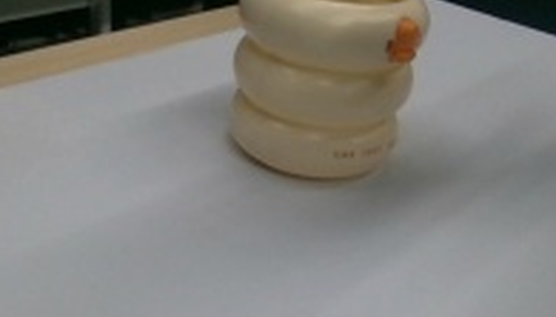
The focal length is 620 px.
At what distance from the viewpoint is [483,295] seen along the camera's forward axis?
296 millimetres

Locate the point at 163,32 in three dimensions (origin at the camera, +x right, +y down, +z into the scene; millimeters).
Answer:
(-112, -120, 606)

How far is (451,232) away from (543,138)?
0.161 metres

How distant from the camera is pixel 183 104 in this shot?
17.03 inches

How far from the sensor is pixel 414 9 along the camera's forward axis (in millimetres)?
335

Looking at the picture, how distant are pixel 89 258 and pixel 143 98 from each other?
178mm

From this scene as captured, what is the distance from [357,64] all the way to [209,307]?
145 mm

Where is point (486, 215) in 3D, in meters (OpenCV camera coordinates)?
(0.115, 0.033, 0.359)

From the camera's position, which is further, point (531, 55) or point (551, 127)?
point (531, 55)

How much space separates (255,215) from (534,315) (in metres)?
0.140

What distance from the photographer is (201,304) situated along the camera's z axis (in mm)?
261

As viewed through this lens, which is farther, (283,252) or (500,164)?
(500,164)

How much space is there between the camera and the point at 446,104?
0.492m

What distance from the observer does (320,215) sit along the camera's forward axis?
0.334m

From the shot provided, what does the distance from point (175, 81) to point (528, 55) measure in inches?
13.43

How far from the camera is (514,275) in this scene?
0.315 meters

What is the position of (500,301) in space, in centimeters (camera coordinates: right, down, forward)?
(10.3, 6.7, 29.5)

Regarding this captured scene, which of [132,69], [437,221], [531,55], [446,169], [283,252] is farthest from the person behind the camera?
[531,55]

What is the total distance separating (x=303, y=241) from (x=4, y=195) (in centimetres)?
15.7

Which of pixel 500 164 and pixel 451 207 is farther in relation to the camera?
pixel 500 164

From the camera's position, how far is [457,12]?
710mm

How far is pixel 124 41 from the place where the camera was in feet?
1.881

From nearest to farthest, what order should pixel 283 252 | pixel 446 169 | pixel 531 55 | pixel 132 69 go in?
1. pixel 283 252
2. pixel 446 169
3. pixel 132 69
4. pixel 531 55
